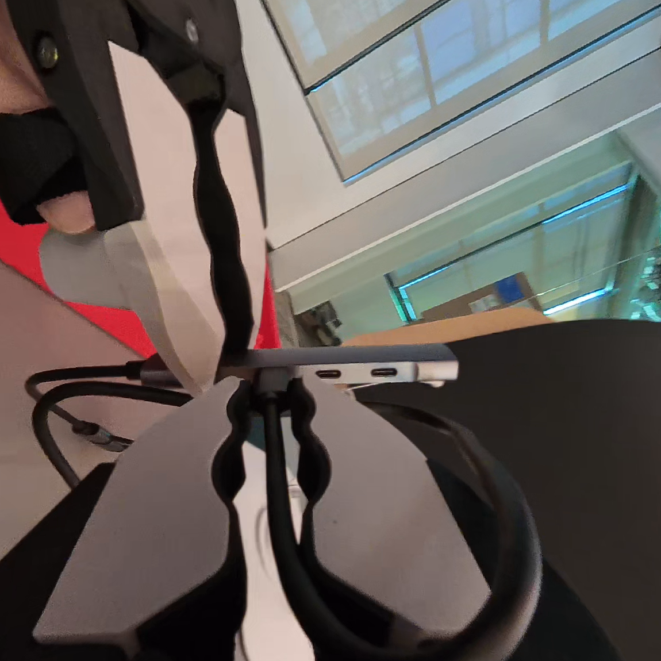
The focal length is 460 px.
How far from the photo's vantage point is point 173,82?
0.160m

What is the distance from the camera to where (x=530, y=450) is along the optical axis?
0.405m

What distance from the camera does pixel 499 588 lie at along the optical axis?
0.065 meters

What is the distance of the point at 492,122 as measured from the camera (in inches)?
138.38

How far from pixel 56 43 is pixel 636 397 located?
498mm

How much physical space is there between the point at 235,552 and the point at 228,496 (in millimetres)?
25

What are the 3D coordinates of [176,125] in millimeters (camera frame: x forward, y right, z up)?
(138, -44, 55)

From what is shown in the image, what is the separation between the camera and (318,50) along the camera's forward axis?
296.7 centimetres

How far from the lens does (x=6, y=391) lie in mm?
248

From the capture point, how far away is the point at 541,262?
4982 mm

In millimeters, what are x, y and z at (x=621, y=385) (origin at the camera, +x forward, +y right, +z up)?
(456, 262, -59)

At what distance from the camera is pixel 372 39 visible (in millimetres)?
3008

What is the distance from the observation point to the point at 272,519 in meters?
0.084

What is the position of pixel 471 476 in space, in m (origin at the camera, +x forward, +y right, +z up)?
(0.388, 0.116, -0.127)
